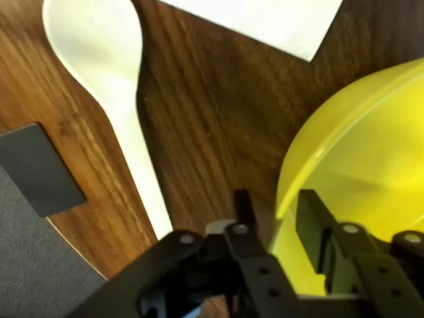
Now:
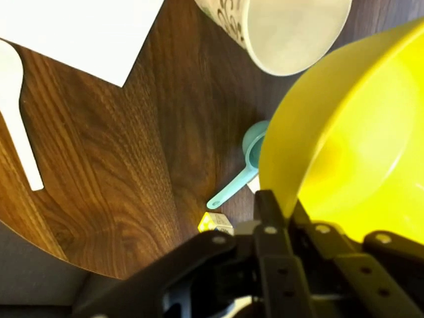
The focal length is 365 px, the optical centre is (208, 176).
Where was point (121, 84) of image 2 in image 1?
[308, 56]
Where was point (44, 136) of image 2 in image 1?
[178, 157]
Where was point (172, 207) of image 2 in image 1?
hidden
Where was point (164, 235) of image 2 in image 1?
hidden
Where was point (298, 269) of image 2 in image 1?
on the gripper
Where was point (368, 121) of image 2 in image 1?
out of view
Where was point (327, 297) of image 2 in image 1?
on the gripper
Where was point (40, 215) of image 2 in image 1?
hidden
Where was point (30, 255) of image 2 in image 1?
hidden
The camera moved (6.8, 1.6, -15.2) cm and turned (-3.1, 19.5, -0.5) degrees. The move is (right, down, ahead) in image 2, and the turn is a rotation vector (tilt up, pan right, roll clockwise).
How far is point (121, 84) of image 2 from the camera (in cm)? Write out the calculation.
Match in image 1: (308, 56)
Lens distortion: small
Corrected for the turn = (308, 56) rotated by (3.1, -19.5, 0.5) degrees = (183, 38)
Parallax in x = 183 - 121 = 62 px
Pixels from centre = 183 - 208 = -25 px
Depth = (focal length · move right - pixels from centre · move ahead) / parallax = (365 · 6.8 - (-25) · (-15.2)) / 62 = (2482 - 380) / 62 = 2102 / 62 = 33.9 cm
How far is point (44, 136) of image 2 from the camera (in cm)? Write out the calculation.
Match in image 1: (178, 157)
Lens distortion: small
Corrected for the turn = (178, 157) rotated by (3.1, -19.5, 0.5) degrees = (44, 133)
Parallax in y = 133 - 136 = -3 px, too small to triangulate
Estimated depth ≈ 33.2 cm
